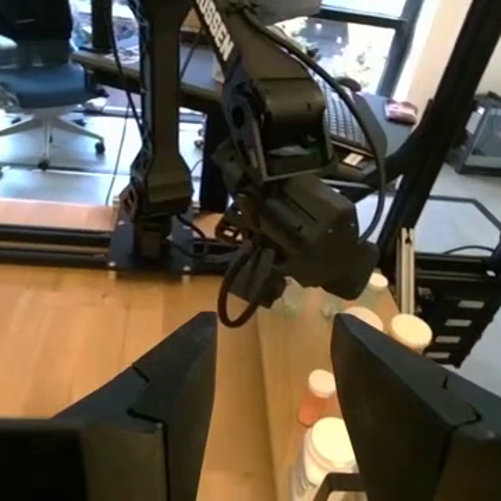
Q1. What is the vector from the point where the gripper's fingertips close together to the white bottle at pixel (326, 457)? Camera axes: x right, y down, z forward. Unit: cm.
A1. (5.8, 13.4, 23.0)

